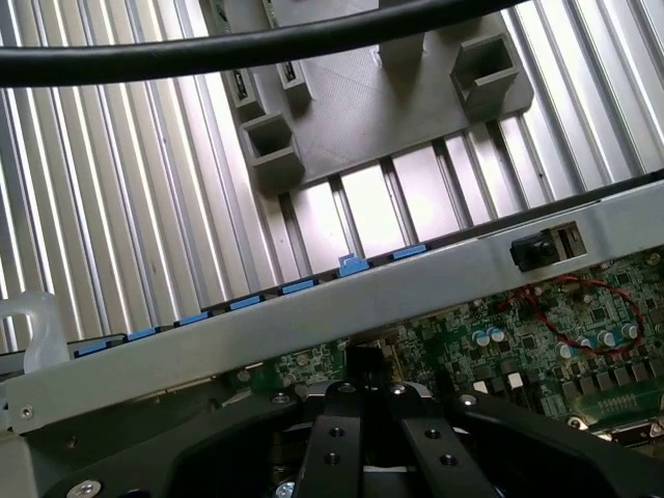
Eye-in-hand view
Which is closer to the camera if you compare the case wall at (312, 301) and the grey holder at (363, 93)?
case wall
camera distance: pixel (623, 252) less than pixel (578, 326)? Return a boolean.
true
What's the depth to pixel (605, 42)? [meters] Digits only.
0.287
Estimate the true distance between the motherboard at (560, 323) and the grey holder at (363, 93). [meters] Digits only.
0.203
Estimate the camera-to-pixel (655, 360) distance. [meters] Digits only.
0.240
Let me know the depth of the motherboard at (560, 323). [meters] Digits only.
0.251
